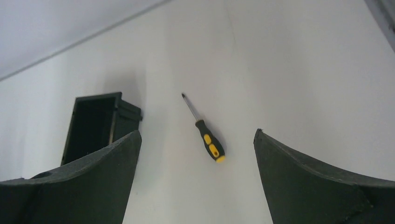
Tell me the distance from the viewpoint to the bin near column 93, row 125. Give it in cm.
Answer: Looks like 42.2 cm.
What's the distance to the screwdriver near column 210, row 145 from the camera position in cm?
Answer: It's 33.0 cm away.
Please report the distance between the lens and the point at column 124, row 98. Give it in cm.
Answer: I'd say 45.6 cm.
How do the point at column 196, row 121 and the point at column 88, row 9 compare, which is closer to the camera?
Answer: The closer one is the point at column 196, row 121.
